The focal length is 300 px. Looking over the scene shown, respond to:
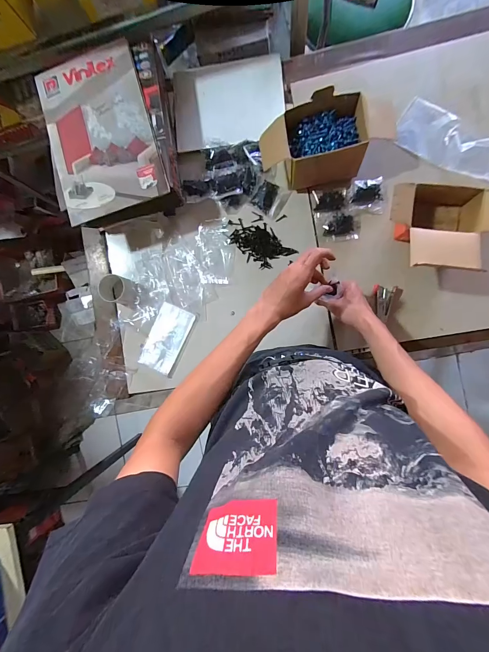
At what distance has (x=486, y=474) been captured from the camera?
305 mm

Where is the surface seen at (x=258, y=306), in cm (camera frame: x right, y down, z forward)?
(2.2, -3.0, 46.2)

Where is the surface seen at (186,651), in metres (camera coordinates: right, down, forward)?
(-0.027, 0.154, 0.140)

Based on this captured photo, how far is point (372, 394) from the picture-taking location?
339 mm

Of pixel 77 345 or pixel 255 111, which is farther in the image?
pixel 77 345

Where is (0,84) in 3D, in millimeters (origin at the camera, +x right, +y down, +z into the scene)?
(-585, -577, 709)

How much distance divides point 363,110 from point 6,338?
1.686 meters

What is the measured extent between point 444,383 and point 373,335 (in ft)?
3.697

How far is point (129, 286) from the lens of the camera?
25.38 inches

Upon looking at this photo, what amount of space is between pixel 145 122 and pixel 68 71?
20.2 centimetres

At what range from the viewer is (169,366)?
671 mm

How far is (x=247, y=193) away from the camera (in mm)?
644

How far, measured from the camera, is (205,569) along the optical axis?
0.556 feet

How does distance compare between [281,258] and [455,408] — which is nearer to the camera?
[455,408]

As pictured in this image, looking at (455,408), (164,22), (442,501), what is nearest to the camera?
(442,501)

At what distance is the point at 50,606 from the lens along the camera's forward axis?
180 millimetres

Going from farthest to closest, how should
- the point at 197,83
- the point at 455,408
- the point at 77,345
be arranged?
the point at 77,345 → the point at 197,83 → the point at 455,408

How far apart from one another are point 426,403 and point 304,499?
27.4 centimetres

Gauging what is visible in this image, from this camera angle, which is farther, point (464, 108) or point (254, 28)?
point (254, 28)

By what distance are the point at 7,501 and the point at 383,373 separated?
1.629 m

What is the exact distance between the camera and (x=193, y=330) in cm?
67.1

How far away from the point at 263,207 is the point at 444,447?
538 millimetres

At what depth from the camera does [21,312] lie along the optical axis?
1.460 meters
